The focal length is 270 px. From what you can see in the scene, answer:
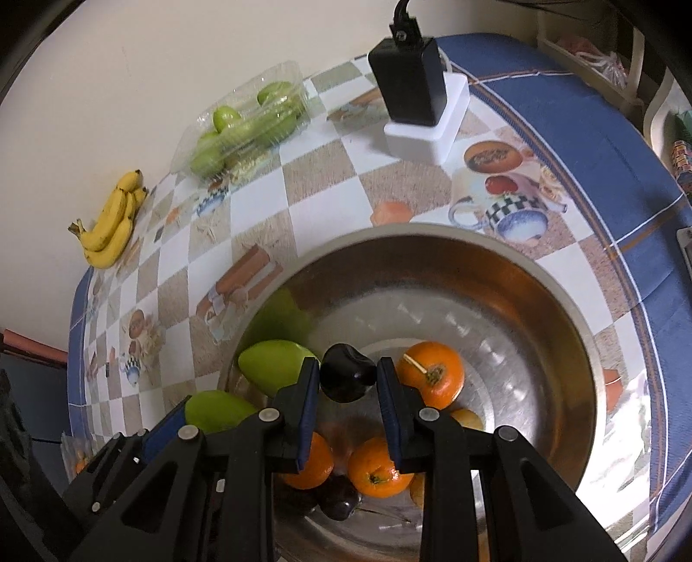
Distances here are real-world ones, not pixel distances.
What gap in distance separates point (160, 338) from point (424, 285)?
0.280m

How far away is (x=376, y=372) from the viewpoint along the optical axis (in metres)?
0.122

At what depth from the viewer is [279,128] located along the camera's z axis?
9.39 inches

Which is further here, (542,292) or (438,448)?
(542,292)

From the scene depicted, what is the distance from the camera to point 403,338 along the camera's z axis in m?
0.158

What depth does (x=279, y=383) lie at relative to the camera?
143 mm

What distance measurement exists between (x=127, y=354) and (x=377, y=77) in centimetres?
42.1

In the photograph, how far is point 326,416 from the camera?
0.162 m

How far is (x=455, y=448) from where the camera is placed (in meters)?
0.061

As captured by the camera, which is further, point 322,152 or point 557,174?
point 322,152

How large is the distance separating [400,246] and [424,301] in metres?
0.037

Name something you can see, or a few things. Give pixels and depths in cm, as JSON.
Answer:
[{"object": "dark plum", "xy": [348, 378], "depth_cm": 11.7}]

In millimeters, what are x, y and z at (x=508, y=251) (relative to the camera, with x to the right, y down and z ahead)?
(86, -24, 119)

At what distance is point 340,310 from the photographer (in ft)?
0.575

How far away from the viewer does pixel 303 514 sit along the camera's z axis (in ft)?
0.459

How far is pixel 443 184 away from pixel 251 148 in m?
0.216

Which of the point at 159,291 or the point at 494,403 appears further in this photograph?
the point at 159,291

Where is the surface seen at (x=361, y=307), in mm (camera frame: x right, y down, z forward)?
(11, 6, 171)
